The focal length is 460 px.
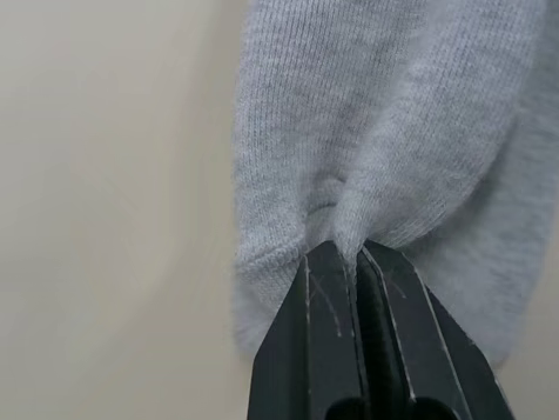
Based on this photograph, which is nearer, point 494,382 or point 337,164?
point 494,382

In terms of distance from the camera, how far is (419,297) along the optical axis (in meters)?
0.072

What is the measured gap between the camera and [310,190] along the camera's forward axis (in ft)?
0.330

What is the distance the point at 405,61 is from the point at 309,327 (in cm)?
6.6

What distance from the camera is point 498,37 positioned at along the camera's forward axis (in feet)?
0.295

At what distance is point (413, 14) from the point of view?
3.94 inches

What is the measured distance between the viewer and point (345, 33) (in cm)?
9.8

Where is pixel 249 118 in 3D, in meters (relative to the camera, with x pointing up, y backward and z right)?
(0.020, -0.100, -0.006)

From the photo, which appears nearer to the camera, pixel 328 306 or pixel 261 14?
pixel 328 306

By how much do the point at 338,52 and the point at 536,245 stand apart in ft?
0.203

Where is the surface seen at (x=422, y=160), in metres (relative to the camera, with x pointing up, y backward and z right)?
(0.010, -0.095, 0.029)

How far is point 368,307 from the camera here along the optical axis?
7.5 centimetres

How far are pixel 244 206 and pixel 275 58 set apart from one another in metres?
0.032

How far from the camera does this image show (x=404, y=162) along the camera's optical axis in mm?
95

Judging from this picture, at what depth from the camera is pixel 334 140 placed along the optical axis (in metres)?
0.103

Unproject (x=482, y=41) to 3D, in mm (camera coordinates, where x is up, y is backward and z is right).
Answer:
(33, -90, 40)

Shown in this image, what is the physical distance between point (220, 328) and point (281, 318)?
0.041m

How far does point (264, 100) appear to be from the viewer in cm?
9.9

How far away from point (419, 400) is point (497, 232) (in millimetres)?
61

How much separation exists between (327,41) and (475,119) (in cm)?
3.5

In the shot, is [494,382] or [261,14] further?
[261,14]
